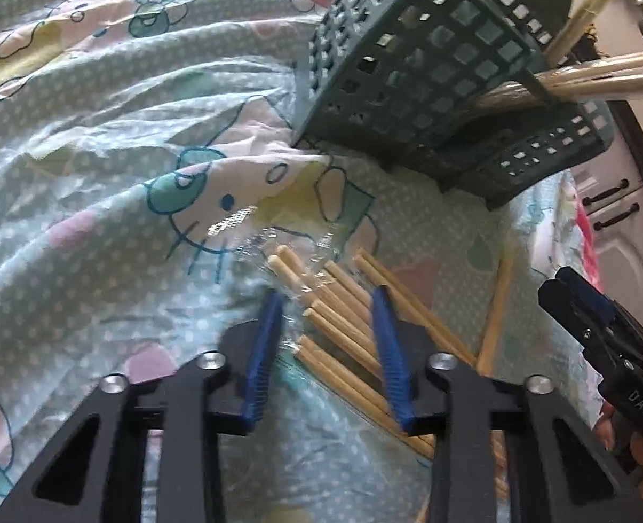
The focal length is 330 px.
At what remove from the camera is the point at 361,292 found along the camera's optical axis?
0.147 m

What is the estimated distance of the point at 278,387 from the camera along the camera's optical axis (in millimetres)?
118

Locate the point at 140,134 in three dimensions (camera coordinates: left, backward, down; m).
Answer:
(0.076, -0.115, -0.051)

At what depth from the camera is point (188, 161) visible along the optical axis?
0.403ft

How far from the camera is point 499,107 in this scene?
5.41 inches

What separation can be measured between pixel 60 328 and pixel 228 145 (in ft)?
0.337

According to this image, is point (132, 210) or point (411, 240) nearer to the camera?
point (132, 210)

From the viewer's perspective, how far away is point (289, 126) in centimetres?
15.8

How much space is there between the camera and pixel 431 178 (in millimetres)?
204

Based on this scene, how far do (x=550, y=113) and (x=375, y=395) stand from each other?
0.552 ft

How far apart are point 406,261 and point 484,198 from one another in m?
0.114

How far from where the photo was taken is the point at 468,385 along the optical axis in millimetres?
69

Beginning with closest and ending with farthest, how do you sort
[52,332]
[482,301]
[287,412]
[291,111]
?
1. [52,332]
2. [287,412]
3. [291,111]
4. [482,301]

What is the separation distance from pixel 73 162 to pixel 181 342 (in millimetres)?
80

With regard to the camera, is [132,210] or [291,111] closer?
[132,210]

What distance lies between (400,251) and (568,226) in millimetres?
320

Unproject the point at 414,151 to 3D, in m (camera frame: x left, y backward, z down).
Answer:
(-0.053, -0.175, -0.062)

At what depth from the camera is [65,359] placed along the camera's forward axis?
82 mm

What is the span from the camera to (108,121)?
109mm

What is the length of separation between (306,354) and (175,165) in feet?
0.300

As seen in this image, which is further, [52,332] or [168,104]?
[168,104]

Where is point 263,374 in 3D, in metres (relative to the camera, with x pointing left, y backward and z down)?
(0.015, -0.083, 0.030)

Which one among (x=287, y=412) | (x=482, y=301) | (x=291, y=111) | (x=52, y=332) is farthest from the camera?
(x=482, y=301)
